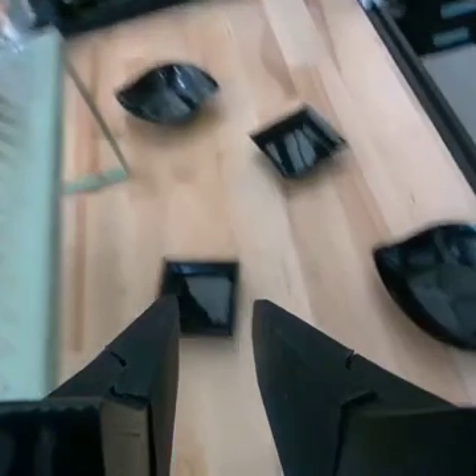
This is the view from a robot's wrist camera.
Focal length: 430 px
TCP to the small square plate near (200, 282) along tool axis (centimetres) ... 20.5
the glossy black plate near (464, 284) lateral displacement from the jaws (centimetres) ... 17.5 to the right
TCP approach offset of the glossy black plate near (464, 284) (centimetres) ... 15.5
